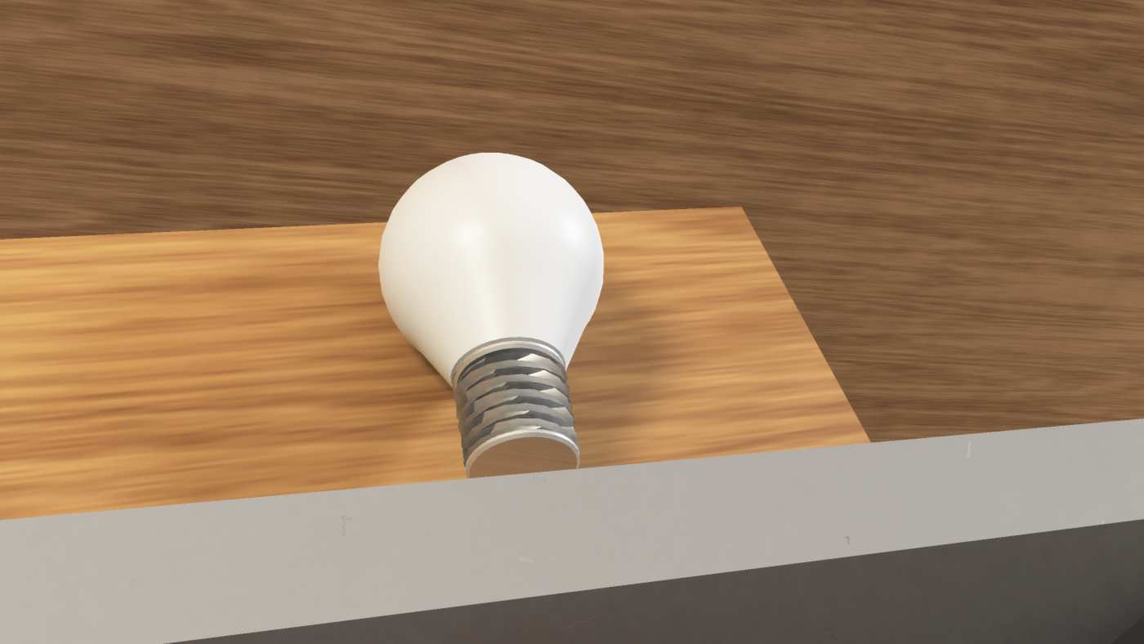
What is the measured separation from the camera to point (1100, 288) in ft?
3.05

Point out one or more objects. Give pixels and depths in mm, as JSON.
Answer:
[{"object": "bulb", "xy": [497, 301], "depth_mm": 287}]

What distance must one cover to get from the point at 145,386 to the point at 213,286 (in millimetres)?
23

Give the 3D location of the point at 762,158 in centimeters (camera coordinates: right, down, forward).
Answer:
(7.4, -6.4, 77.9)

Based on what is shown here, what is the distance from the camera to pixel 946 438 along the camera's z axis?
0.767 ft

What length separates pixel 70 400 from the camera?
279 millimetres

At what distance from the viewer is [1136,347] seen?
0.99m

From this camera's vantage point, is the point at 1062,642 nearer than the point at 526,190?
Yes

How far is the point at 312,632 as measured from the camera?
18.3cm

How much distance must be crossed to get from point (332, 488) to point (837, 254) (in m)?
0.58

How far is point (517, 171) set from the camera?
0.30 metres

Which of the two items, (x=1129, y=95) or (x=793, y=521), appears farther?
(x=1129, y=95)

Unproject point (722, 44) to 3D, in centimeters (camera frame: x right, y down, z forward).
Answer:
(5.4, -10.0, 71.8)

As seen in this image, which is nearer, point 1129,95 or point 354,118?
point 354,118

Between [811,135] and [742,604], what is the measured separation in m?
0.57

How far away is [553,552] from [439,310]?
9.6 centimetres

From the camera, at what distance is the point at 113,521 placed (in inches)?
7.08

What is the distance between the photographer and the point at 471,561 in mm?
194
